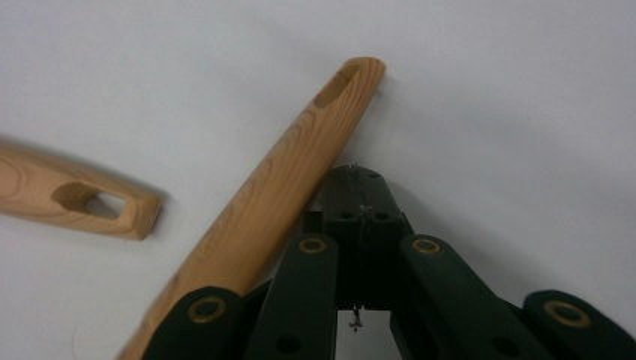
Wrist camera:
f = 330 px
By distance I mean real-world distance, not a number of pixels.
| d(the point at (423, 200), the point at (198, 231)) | 3.2 inches |
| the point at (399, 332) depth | 2.9 inches |
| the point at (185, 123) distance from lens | 5.0 inches |
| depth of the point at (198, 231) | 4.6 inches |
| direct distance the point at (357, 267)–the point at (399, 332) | 0.7 inches |
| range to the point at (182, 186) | 4.8 inches |
